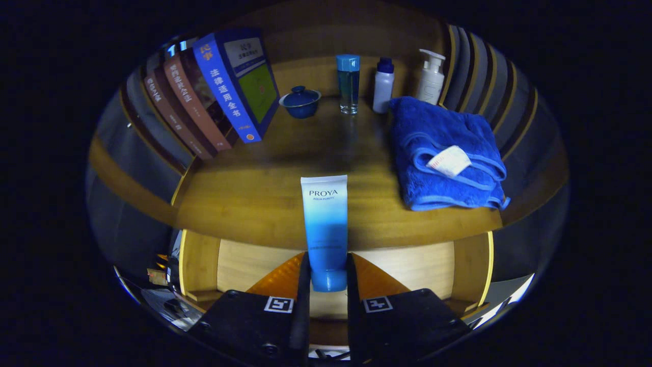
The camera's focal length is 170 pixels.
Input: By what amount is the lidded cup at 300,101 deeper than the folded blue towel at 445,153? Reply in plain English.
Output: Relative to the folded blue towel at 445,153, the lidded cup at 300,101 is further back by 110 mm.
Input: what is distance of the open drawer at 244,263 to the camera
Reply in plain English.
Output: The open drawer at 244,263 sits 272 mm from the camera.
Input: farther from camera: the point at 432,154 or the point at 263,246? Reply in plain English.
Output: Comparing the point at 263,246 and the point at 432,154, the more distant object is the point at 263,246.
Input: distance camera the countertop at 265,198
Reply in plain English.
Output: Along the camera's viewing axis, the countertop at 265,198 is 208 mm out.
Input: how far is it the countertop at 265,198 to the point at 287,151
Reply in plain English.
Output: Measured point to point, the countertop at 265,198 and the point at 287,151 are 95 mm apart.
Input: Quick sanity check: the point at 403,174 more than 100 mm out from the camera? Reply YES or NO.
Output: YES
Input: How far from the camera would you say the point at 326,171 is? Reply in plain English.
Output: The point at 326,171 is at a depth of 226 mm.
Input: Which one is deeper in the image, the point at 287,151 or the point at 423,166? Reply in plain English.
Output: When the point at 423,166 and the point at 287,151 are compared by camera distance, the farther is the point at 287,151.
